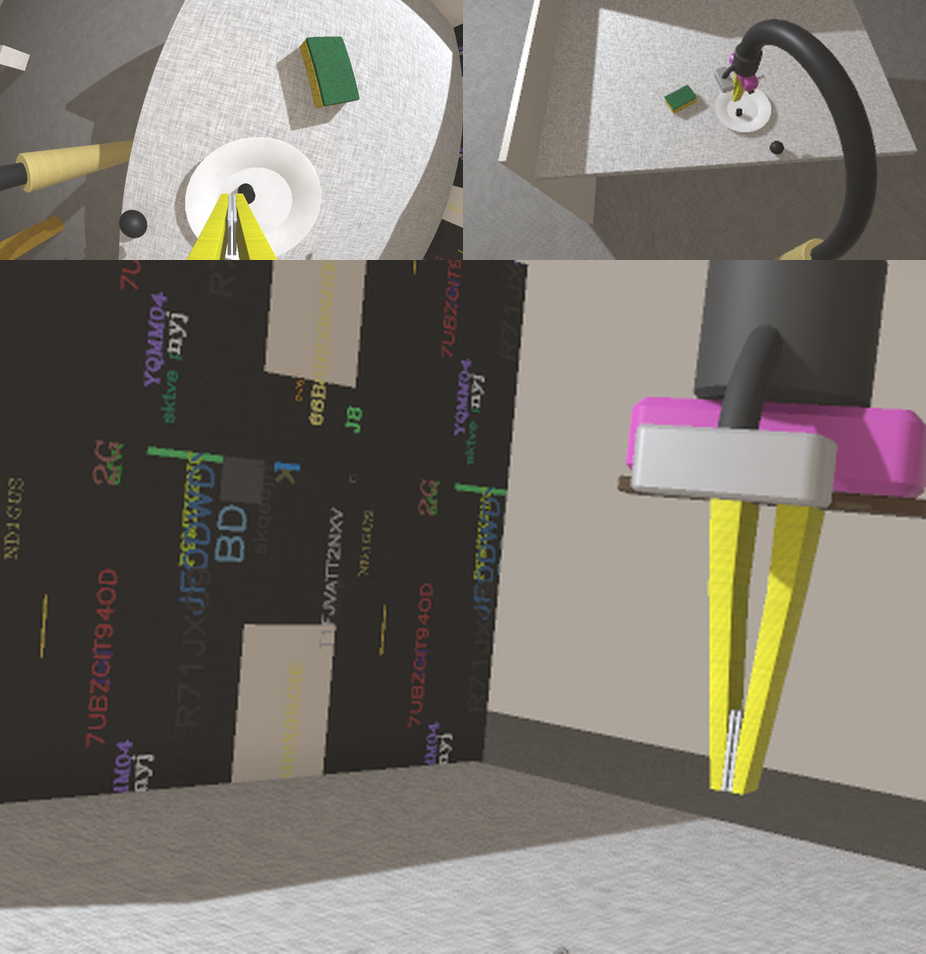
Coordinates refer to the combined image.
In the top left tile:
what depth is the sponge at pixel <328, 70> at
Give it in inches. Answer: about 8.4 inches
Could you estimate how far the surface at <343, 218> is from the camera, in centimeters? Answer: about 24.6 centimeters
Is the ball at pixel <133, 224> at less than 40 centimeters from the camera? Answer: yes
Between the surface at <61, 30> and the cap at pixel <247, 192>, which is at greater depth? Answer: the surface at <61, 30>
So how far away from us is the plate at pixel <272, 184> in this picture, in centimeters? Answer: about 24.1 centimeters
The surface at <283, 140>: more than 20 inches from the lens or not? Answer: no
